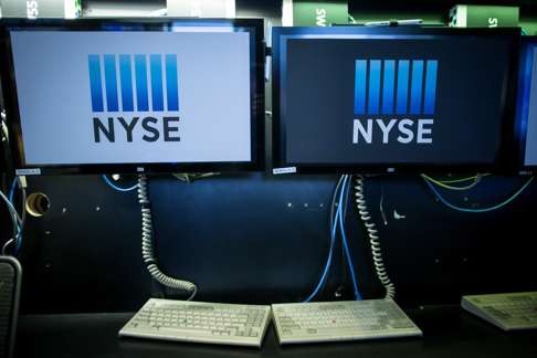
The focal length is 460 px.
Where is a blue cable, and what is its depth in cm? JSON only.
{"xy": [329, 255], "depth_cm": 142.2}
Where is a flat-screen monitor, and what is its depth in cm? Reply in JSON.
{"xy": [393, 97], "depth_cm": 122.0}
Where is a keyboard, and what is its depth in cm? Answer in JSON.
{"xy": [199, 323], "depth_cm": 122.6}
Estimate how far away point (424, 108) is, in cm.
122.6
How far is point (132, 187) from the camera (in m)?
1.369
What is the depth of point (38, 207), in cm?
136.9
